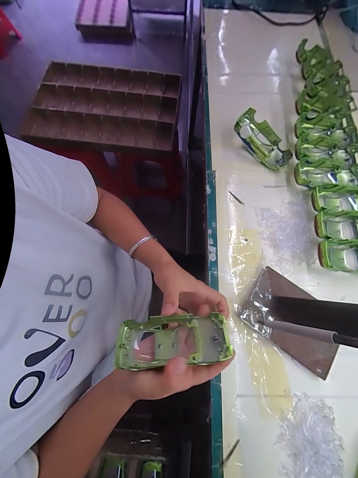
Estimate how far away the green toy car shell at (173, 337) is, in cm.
22.0
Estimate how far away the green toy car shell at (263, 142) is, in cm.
35.5
